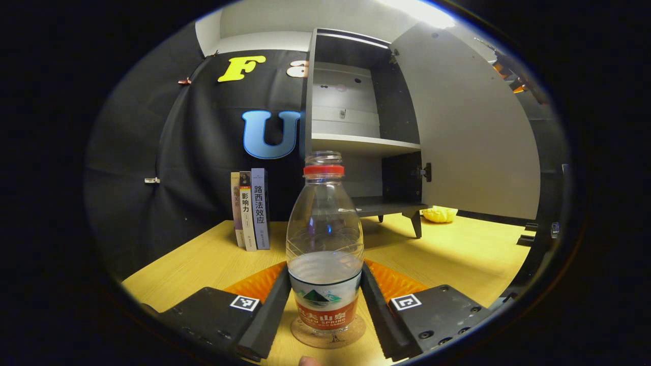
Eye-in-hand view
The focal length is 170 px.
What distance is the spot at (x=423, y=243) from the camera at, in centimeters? 42.5 centimeters.
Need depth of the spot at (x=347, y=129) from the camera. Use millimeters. 683 millimeters.
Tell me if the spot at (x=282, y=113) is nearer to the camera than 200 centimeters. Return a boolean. True
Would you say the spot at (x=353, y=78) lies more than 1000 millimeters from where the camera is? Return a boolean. False
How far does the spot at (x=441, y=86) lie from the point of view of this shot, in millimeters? 290 millimeters.
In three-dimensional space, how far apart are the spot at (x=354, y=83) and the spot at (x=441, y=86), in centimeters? 51.9 centimeters.
